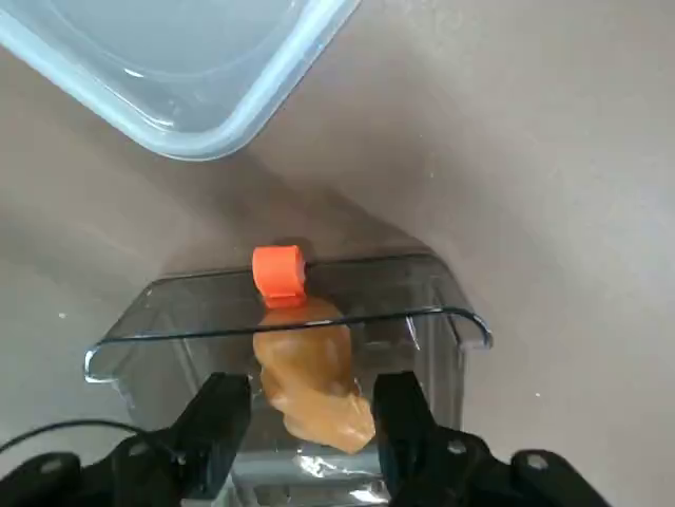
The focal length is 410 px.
### need distance the spot at pixel (x=334, y=128) to the orange latch @ (x=278, y=270)
About 5.2 centimeters

### What's farther from the viewpoint: the spot at pixel (x=135, y=153) or the spot at pixel (x=659, y=399)?
The spot at pixel (x=659, y=399)

### which is deeper the spot at pixel (x=107, y=327) or the orange latch @ (x=278, y=270)
The spot at pixel (x=107, y=327)

### Is it more than 20 centimeters from the camera to the spot at pixel (x=294, y=275)? True or false?
False

### Depth reading at the spot at pixel (x=388, y=87)?
About 13.4 centimeters

### Is the spot at pixel (x=334, y=128) in excess of 20 centimeters from the lens? True or false?
False

